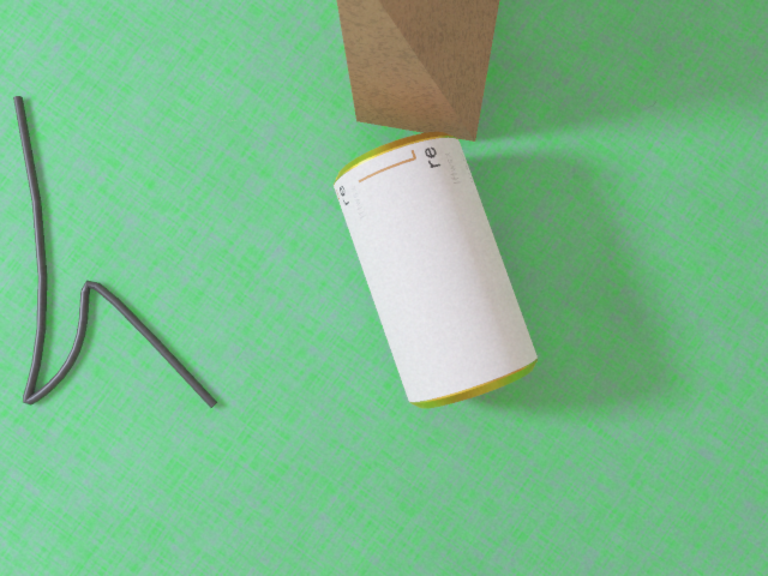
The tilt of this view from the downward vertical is 3°.
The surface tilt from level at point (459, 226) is 27°.
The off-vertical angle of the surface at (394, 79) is 0°.
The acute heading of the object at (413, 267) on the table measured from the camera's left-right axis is 71°.
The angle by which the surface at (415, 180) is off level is 5°.
